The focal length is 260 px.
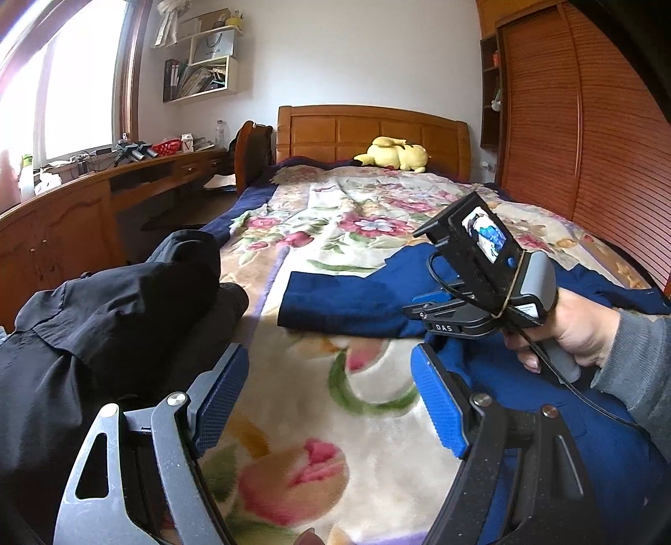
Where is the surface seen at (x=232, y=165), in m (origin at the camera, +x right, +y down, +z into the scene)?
(-0.692, -0.833, 1.642)

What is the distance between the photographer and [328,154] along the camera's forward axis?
162.0 centimetres

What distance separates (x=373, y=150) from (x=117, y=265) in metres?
1.501

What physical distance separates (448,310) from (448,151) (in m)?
1.886

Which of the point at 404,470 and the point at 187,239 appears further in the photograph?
the point at 187,239

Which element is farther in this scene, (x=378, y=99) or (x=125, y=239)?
(x=378, y=99)

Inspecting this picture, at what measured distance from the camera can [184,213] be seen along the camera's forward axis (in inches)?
43.50

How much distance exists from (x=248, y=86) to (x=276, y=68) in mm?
246

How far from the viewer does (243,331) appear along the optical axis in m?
0.302

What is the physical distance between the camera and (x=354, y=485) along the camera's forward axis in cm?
14.1

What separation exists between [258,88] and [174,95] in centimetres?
64.5

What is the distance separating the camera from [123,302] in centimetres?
15.1

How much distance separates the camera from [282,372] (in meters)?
0.247

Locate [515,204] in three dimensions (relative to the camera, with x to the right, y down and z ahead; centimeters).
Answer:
(88.2, -36.4, 94.9)

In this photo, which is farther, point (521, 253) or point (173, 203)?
point (173, 203)

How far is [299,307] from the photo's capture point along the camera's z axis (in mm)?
299

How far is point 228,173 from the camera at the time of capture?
5.193ft

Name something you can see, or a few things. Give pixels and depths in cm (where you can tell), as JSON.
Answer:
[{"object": "slatted wardrobe", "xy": [587, 126]}, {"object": "long wooden desk", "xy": [84, 210]}, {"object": "yellow plush toy", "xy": [394, 158], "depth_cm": 142.4}]
